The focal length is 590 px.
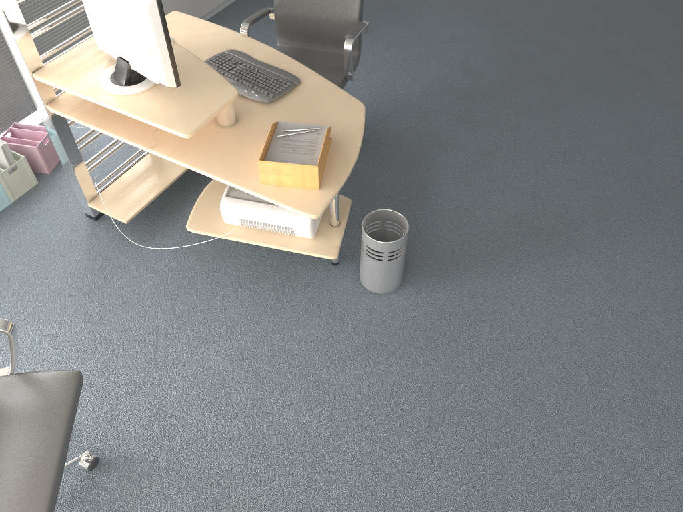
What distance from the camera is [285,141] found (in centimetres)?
233

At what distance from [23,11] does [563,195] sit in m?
3.20

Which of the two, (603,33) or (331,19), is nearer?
(331,19)

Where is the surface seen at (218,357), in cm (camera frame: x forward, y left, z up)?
(261, 54, -45)

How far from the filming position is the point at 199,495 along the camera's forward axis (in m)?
2.22

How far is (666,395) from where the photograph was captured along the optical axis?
250cm

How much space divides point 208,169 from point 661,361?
2116 mm

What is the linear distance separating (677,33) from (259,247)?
12.0ft

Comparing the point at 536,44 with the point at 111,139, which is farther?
the point at 536,44

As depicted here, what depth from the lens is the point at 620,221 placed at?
3166 mm

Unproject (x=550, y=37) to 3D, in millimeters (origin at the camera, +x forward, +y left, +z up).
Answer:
(4423, -1564, 1638)

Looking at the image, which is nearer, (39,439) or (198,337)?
(39,439)

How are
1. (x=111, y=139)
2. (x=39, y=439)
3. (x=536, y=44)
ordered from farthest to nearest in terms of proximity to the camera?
(x=536, y=44), (x=111, y=139), (x=39, y=439)

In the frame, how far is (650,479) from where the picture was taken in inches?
89.2

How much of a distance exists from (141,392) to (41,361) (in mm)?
496

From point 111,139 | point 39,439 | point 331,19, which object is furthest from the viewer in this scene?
point 111,139

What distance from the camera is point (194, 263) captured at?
9.74 feet

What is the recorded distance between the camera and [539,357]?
2618 millimetres

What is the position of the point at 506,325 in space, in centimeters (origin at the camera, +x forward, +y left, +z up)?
(273, -76, -32)

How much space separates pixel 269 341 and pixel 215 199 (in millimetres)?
742

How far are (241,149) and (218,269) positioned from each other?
0.76 m

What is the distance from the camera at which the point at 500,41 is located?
438cm

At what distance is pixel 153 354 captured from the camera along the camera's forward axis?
2620mm
